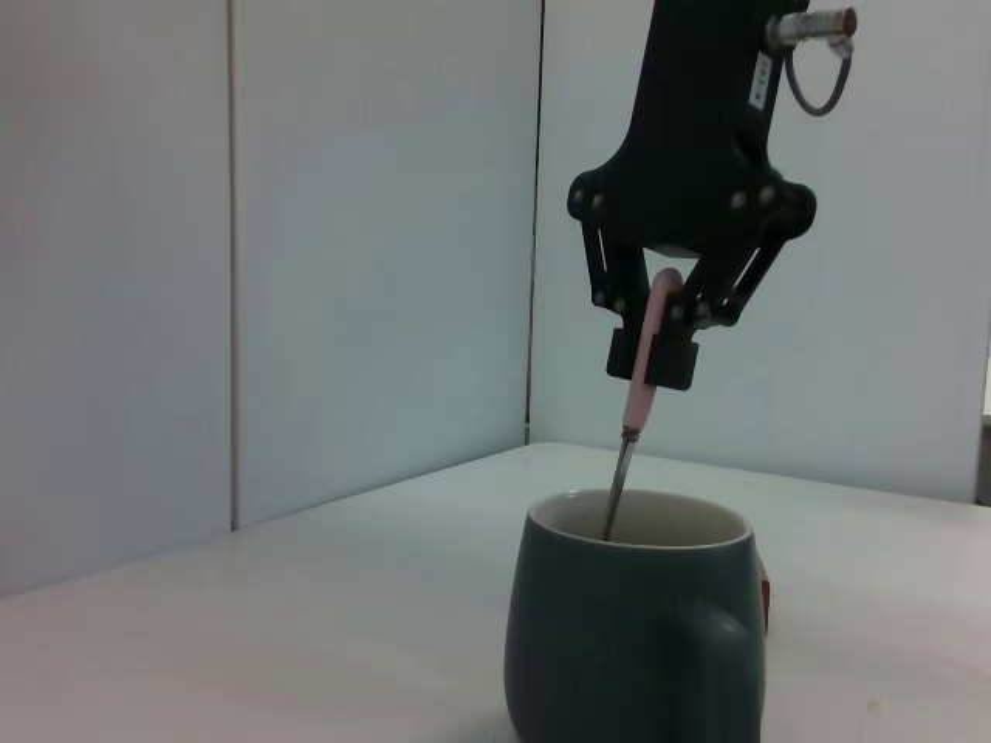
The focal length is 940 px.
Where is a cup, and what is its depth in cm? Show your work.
Location: (635, 635)
Endpoints: (510, 616), (762, 616)
Size in the image = 762 - 510 = 252 px
Real size ≈ 8.2 cm
Distance from the camera = focal length · real size / size in the image = 940 · 8.2 / 252 = 30.6 cm
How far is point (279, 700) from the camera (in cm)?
38.2
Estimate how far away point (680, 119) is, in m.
0.32
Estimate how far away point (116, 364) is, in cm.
52.3
